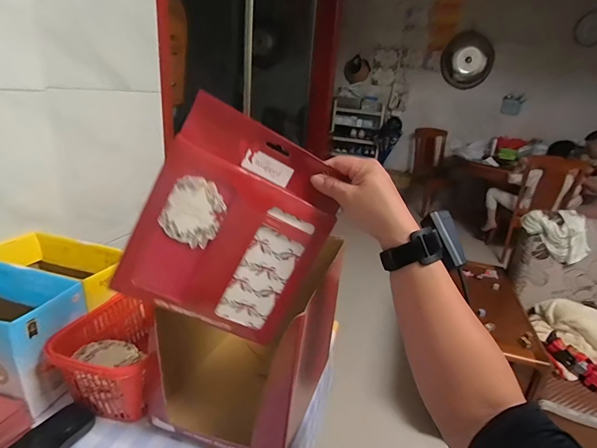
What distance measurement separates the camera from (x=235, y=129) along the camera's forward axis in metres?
0.394

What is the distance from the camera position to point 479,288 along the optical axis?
1553mm

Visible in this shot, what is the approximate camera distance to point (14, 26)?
623 mm

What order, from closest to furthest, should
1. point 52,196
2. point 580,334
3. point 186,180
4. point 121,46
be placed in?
point 186,180, point 52,196, point 121,46, point 580,334

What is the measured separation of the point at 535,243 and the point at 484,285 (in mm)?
314

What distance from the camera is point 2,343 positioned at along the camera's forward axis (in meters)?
0.473

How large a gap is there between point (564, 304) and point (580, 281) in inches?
7.64

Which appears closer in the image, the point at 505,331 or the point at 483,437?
the point at 483,437

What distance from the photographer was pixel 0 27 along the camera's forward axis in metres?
0.602

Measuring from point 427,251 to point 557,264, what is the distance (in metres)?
1.625

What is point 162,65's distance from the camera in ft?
3.640

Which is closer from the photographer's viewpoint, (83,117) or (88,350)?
(88,350)

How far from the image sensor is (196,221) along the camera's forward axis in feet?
1.304

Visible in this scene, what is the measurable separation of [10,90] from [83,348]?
439 millimetres

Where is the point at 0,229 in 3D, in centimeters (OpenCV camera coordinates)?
(-50.6, 1.0, 65.4)

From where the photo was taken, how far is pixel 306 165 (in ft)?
1.339

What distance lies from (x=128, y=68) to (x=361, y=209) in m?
0.861

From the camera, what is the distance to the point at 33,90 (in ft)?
2.191

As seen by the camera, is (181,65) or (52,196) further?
(181,65)

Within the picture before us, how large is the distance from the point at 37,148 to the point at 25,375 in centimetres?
40.9

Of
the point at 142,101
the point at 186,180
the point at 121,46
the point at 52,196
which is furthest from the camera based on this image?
the point at 142,101

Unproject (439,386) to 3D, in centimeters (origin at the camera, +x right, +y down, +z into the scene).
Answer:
(13.8, 15.9, 34.0)

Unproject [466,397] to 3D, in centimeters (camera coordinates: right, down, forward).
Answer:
(15.6, 16.0, 32.0)
